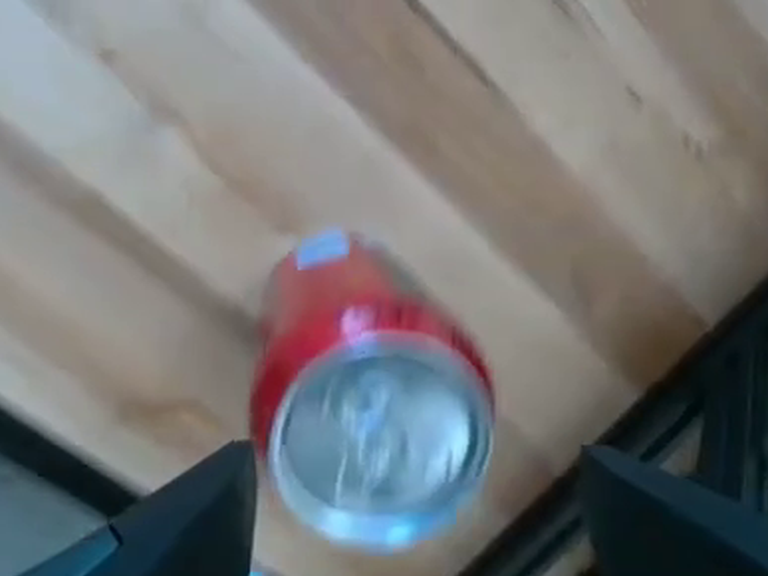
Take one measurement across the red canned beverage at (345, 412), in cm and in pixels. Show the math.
True span ~ 5.7 cm
Opposite edges: (275, 483), (443, 314)
Apparent span = sqrt((443 - 275)**2 + (483 - 314)**2) = 238 px
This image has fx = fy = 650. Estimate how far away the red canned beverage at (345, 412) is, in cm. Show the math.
Distance = focal length * true span / apparent span = 650 * 5.7 / 238 = 15.6 cm
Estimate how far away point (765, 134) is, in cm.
26.9
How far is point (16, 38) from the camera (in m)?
0.22
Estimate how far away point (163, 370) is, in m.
0.27
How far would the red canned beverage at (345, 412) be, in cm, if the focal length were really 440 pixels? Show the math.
Distance = focal length * true span / apparent span = 440 * 5.7 / 238 = 10.5 cm
